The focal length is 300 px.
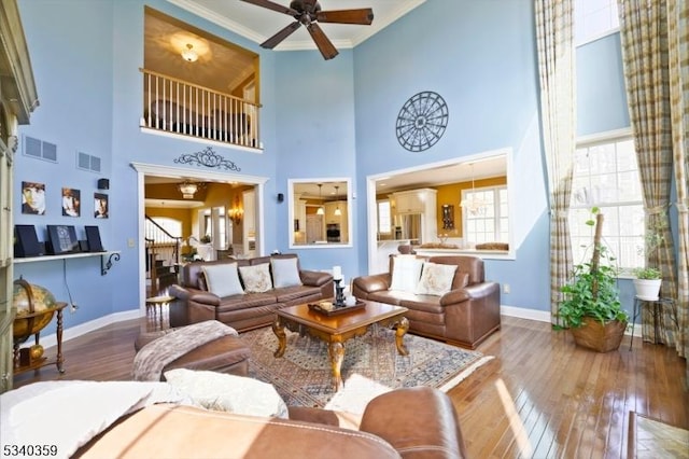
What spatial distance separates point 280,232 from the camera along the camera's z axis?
20.4 ft

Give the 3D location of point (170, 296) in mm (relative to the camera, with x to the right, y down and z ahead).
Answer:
(-2110, 816, 3586)

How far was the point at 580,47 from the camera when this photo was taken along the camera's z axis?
3.58m

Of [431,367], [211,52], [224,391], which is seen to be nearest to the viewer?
[224,391]

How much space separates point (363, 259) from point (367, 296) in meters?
2.32

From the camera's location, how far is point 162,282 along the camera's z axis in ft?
23.3

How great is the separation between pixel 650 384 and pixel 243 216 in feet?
25.1

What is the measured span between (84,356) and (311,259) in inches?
148

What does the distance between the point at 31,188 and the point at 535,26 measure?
6.30m

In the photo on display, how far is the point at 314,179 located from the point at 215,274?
307cm

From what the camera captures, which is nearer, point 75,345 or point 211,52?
point 75,345

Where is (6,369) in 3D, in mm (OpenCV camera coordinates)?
(-1984, 820, 1737)

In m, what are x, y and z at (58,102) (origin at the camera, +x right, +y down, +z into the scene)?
(-3.33, -1.48, 3.45)

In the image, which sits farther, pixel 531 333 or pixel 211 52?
pixel 211 52

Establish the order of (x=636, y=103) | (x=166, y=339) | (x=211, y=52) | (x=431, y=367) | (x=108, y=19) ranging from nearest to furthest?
1. (x=166, y=339)
2. (x=431, y=367)
3. (x=636, y=103)
4. (x=108, y=19)
5. (x=211, y=52)

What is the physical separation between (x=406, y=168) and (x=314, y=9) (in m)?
2.88

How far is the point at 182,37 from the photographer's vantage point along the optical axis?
6.02m

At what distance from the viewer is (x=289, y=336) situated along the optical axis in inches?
136

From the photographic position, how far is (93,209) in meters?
3.96

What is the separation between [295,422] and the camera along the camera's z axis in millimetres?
663

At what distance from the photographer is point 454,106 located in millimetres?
4750

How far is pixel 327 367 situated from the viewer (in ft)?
8.65

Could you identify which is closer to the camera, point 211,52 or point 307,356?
point 307,356
